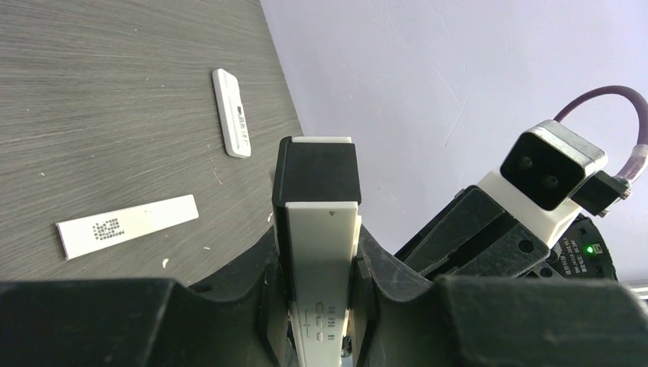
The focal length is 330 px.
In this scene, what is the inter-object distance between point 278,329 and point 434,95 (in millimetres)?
731

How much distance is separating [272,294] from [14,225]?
0.796 feet

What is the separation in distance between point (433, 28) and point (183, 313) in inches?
30.94

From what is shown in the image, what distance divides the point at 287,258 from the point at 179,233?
0.299m

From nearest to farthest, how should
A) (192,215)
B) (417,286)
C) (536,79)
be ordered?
(417,286)
(192,215)
(536,79)

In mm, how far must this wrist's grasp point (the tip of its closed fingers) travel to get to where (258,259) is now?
57

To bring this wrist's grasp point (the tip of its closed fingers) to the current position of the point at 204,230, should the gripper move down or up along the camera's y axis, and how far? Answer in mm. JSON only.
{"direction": "down", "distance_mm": 37}

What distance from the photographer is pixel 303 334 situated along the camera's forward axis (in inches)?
5.15

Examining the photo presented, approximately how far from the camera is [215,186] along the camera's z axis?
17.11 inches

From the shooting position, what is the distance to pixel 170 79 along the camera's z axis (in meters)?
0.402

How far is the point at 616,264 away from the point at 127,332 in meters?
0.989

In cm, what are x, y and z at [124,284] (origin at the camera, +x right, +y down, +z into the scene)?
(-2.1, 1.0, 3.4)

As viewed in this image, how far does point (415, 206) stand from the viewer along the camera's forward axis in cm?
80.9

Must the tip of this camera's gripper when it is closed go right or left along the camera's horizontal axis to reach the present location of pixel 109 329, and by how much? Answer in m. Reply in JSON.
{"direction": "left", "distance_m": 0.017}

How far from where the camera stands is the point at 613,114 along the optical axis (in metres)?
0.665

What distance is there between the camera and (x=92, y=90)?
0.985ft

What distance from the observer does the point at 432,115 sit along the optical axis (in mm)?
745

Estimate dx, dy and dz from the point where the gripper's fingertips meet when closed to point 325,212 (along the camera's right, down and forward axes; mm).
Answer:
(4, -11, -65)

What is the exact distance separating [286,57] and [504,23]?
1.541 ft

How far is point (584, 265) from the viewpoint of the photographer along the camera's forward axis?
9.39 inches

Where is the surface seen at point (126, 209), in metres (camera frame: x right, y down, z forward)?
(-0.181, 0.023, 0.301)

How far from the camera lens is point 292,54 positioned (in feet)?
2.533

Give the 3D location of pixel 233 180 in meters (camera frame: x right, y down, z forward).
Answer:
(-0.131, -0.005, 0.477)

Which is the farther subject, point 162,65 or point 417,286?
point 162,65

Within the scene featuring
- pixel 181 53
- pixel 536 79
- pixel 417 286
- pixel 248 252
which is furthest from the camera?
pixel 536 79

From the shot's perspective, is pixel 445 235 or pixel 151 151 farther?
pixel 151 151

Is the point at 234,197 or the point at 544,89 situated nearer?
the point at 234,197
